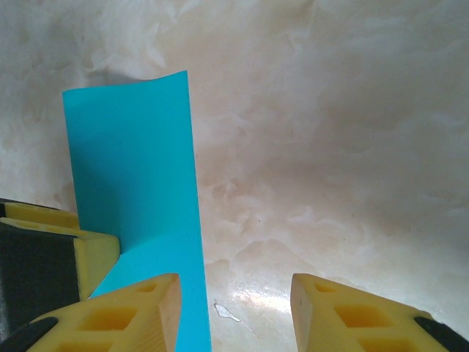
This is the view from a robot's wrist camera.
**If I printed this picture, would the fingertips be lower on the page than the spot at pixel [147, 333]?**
No

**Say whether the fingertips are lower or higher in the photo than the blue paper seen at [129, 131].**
Lower

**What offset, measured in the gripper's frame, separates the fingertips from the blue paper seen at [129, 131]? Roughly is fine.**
Left: 7 cm; up: 2 cm; forward: 10 cm

